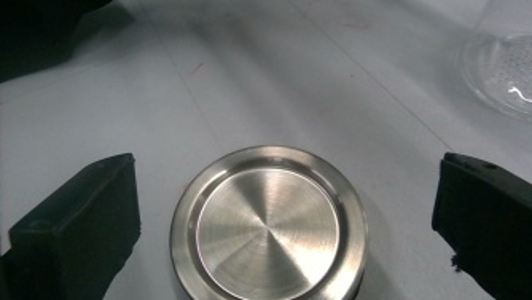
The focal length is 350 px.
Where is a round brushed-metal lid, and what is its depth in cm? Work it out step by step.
Location: (269, 228)
Opposite edges: (171, 243), (365, 243)
Span in the image = 365 - 171 = 194 px
True span ≈ 6.9 cm
Depth = focal length × true span / span in the image = 350 × 6.9 / 194 = 12.4 cm
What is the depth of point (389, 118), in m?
0.172
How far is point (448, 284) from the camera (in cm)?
12.4
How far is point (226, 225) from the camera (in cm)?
12.8
